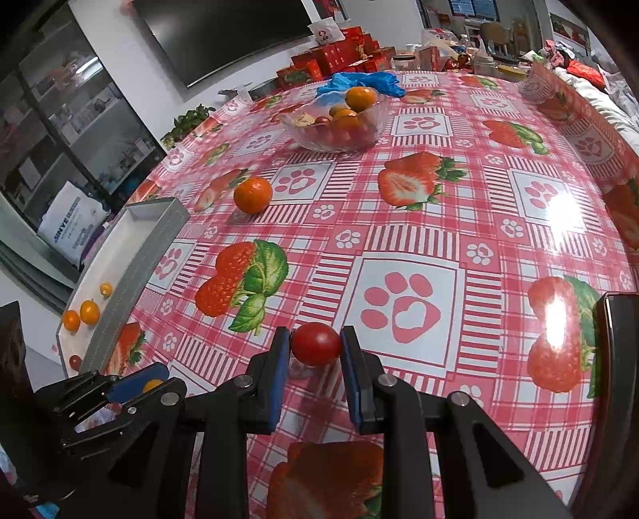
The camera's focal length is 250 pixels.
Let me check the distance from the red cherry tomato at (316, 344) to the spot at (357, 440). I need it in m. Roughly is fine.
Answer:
0.06 m
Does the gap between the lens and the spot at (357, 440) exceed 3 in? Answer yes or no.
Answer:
yes
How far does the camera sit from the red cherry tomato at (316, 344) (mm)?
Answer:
109 mm
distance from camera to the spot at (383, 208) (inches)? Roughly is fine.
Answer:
7 in
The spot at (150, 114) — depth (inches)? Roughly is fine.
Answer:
47 in
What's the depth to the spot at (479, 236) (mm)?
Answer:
142 mm
